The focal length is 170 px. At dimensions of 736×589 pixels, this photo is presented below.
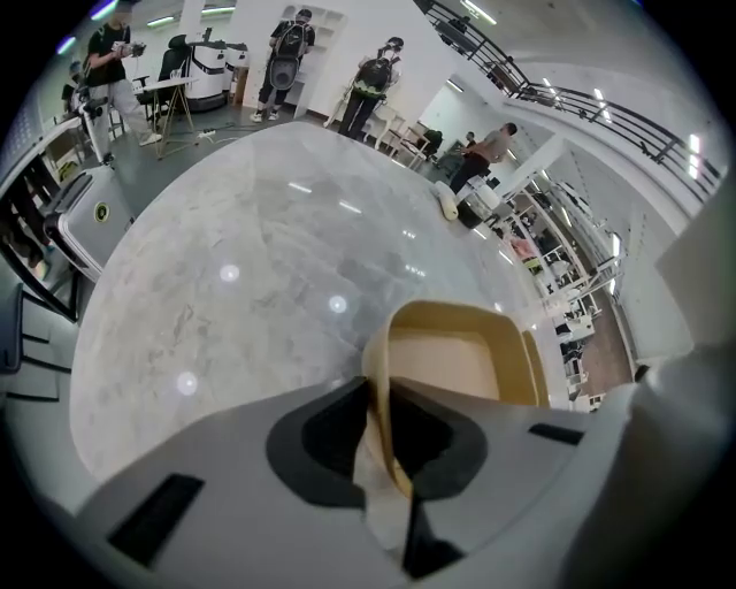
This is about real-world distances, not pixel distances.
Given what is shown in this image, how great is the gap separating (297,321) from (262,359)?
38 millimetres

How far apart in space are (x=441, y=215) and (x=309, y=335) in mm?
374

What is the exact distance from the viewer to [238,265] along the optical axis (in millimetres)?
122

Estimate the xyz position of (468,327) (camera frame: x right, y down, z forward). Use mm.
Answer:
(97, 32, 155)

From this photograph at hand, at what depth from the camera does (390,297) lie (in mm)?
183

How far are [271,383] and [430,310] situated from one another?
128 mm

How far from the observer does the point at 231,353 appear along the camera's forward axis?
96 mm

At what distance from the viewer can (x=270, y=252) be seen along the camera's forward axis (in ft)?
0.462

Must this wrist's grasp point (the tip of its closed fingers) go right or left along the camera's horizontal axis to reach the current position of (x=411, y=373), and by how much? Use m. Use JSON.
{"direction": "right", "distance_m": 0.026}

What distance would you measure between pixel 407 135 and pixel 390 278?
308.4 centimetres

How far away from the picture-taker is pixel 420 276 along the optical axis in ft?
0.729

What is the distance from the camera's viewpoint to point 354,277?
172mm

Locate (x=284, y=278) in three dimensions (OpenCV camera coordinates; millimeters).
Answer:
(-72, -13, 137)

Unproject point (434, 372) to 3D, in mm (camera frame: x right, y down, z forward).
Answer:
(56, 68, 140)

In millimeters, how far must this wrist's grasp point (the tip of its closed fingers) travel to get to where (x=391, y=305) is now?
82

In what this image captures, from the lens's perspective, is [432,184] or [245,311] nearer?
[245,311]

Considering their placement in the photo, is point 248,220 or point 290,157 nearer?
point 248,220

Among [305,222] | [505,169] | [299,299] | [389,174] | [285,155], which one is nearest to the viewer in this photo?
[299,299]

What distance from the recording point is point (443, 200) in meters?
0.372

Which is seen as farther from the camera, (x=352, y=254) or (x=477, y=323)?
(x=352, y=254)

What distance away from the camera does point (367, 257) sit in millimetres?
193

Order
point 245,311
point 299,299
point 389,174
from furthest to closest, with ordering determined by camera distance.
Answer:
point 389,174 → point 299,299 → point 245,311

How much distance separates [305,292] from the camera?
14.1cm

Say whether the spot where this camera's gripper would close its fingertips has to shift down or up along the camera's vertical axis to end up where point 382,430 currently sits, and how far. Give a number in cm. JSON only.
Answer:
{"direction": "down", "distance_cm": 3.1}

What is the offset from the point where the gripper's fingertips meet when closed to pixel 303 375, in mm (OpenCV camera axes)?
(-56, 5, 3)

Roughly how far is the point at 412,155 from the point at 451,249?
2751 millimetres

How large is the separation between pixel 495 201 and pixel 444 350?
0.430 meters
